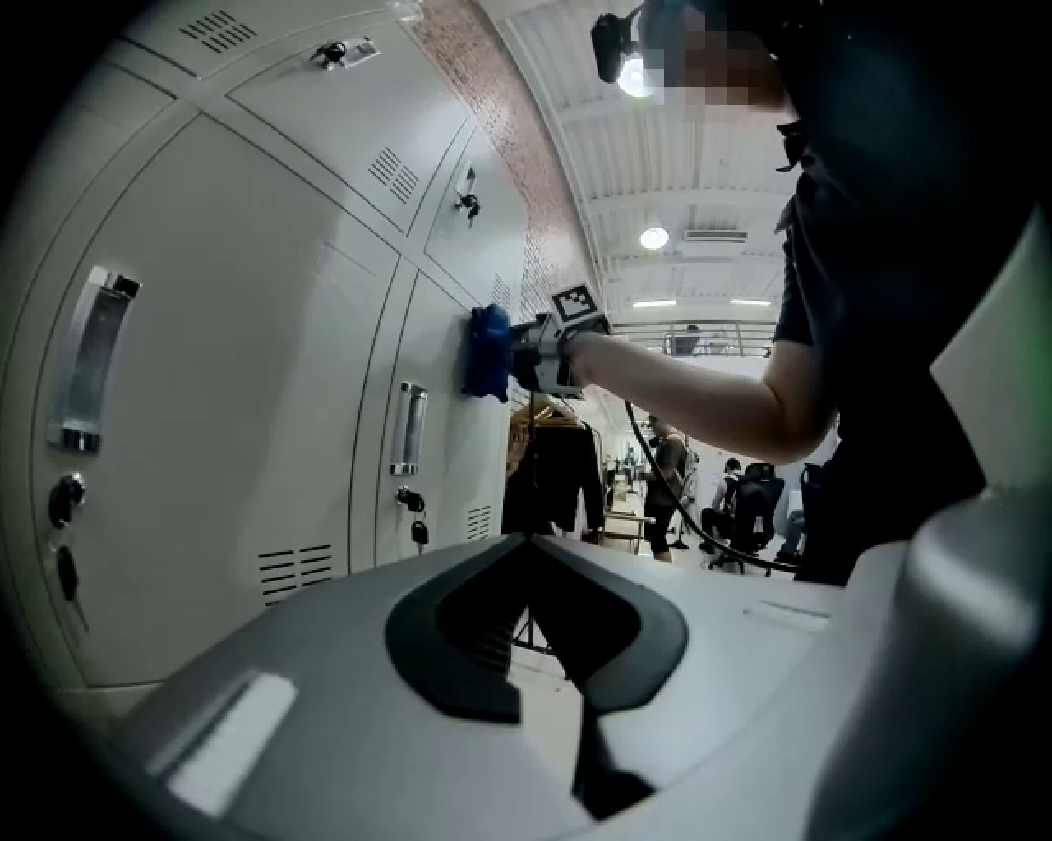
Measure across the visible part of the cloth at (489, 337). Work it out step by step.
Real size ≈ 14.3 cm
Edge pixels: (485, 395), (493, 303)
Size in the image = √((493 − 485)² + (395 − 303)²) = 92 px
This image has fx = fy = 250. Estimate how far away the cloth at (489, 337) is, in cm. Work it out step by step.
Distance = focal length × real size / size in the image = 250 × 14.3 / 92 = 38.9 cm
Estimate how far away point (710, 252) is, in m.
3.535
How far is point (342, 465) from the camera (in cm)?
19.6
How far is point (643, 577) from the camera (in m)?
0.069
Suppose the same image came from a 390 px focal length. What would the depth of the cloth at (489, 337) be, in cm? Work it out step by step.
Distance = focal length × real size / size in the image = 390 × 14.3 / 92 = 60.6 cm
